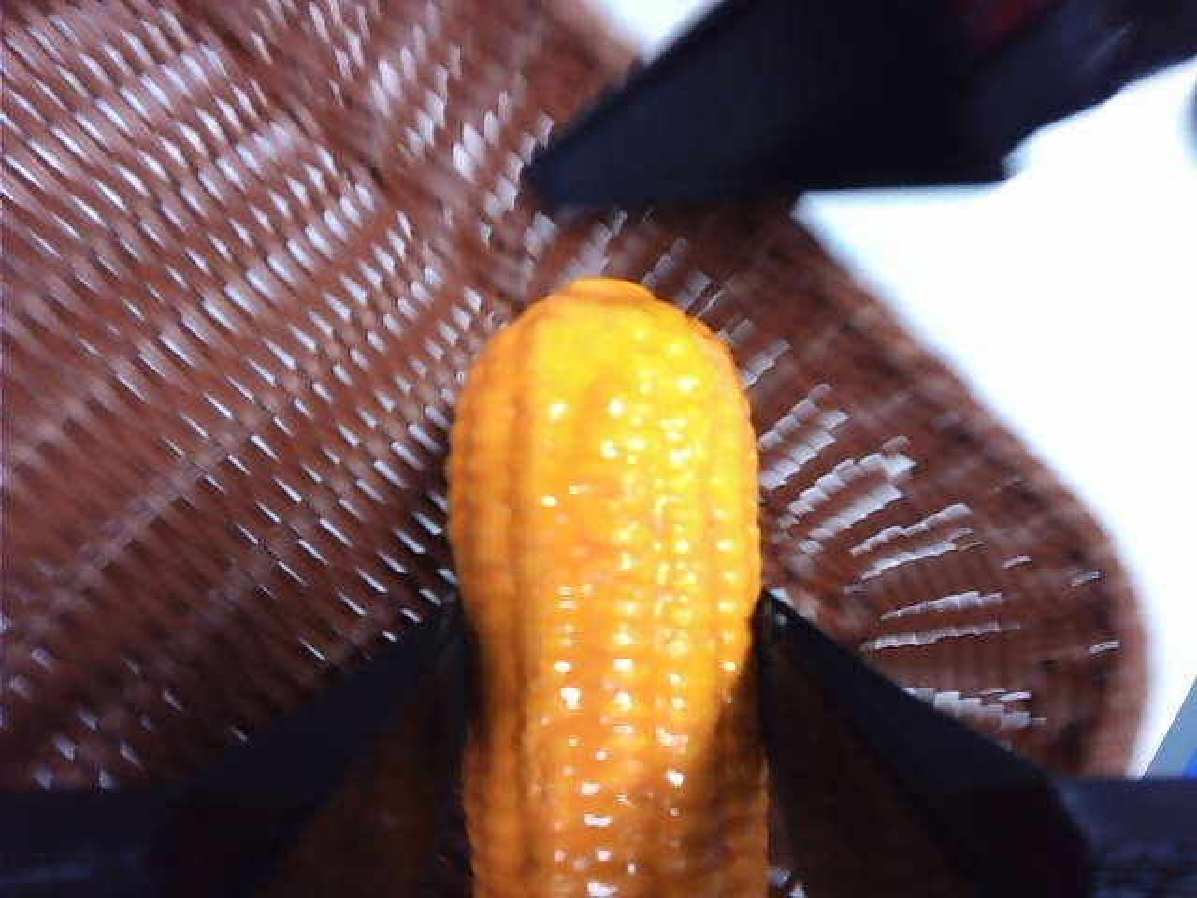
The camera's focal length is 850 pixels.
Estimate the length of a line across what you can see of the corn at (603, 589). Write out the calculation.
Physical size ≈ 4.4 cm
Opposite edges: (463, 594), (762, 584)
Apparent size = √((762 - 463)² + (594 - 584)²) = 299 px
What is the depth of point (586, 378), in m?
0.119
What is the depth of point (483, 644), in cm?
11.9
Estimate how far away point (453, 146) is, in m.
0.207
